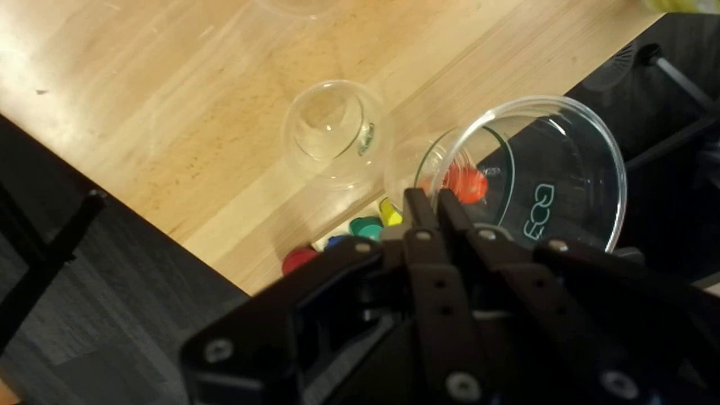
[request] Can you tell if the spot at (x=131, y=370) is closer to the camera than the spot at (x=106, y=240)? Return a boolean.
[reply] False
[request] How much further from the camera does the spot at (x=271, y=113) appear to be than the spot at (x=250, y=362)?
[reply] ~34.6 cm.
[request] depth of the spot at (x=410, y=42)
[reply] ~42.5 cm.
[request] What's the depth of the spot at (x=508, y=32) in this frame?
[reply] ~44.0 cm.
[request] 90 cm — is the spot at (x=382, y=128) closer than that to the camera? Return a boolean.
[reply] True
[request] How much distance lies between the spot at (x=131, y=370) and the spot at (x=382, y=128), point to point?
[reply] ~172.3 cm.
